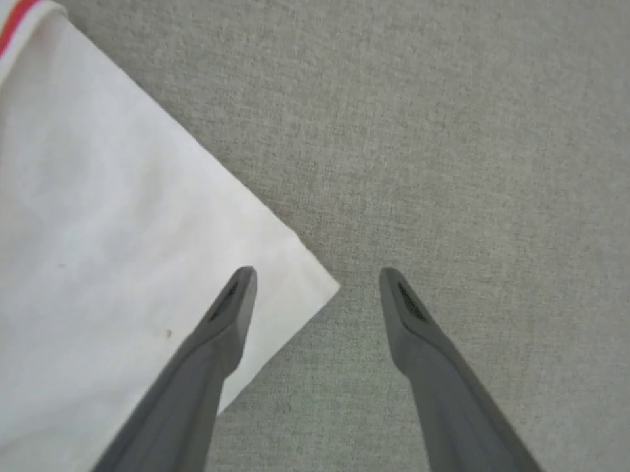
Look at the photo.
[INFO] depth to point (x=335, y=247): 12.6 cm.
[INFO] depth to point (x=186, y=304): 11.4 cm.
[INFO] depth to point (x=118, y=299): 11.0 cm.
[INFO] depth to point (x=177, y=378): 6.5 cm.
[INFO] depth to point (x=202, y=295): 11.5 cm.
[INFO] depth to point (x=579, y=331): 14.7 cm.
